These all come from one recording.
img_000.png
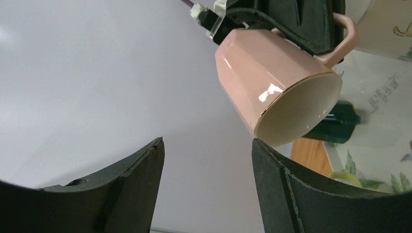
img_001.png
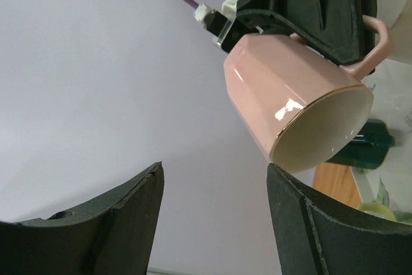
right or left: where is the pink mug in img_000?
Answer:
right
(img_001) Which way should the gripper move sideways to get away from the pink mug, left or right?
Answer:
left
